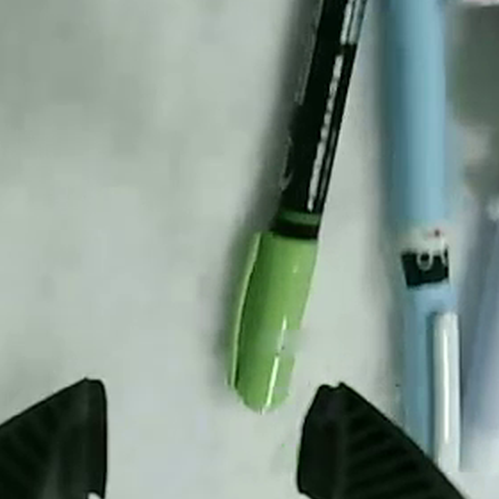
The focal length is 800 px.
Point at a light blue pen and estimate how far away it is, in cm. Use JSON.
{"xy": [419, 141], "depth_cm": 18.0}
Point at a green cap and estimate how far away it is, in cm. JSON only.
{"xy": [275, 312], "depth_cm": 18.9}
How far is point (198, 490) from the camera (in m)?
0.207
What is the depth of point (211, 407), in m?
0.199
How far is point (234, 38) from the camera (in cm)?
17.6
